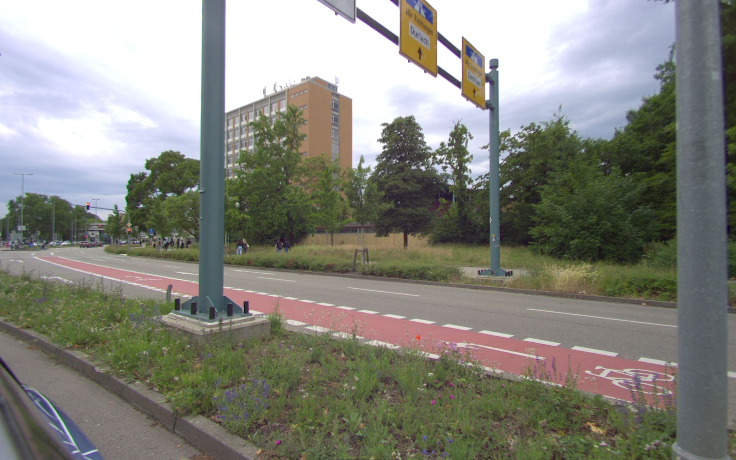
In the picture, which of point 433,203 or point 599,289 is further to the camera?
point 433,203

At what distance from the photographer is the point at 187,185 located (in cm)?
7663

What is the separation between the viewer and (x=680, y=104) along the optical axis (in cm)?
197

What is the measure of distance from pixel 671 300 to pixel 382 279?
31.6ft

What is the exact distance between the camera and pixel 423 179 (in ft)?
99.4

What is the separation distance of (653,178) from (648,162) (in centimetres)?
295

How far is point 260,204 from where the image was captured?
44.7m

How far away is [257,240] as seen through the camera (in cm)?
5427

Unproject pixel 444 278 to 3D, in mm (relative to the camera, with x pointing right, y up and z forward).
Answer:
(3050, -1817, 14231)

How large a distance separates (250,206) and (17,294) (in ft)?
101

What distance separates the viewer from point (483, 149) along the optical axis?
32052 mm

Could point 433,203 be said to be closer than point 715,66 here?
No

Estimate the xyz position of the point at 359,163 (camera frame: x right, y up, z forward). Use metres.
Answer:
(-0.12, 3.04, 18.37)

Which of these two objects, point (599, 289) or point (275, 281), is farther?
point (275, 281)

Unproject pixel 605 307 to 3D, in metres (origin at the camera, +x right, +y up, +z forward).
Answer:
(6.02, -1.89, 9.46)

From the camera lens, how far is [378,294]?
463 inches

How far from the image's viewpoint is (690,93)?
76.5 inches

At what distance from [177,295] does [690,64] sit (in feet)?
38.8

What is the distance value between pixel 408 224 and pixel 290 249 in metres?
9.29

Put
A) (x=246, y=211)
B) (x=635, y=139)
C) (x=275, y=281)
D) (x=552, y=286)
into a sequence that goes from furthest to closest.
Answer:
1. (x=246, y=211)
2. (x=635, y=139)
3. (x=275, y=281)
4. (x=552, y=286)

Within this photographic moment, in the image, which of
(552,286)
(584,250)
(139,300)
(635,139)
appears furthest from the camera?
(635,139)

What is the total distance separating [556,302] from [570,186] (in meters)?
12.0

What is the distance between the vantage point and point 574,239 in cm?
2001
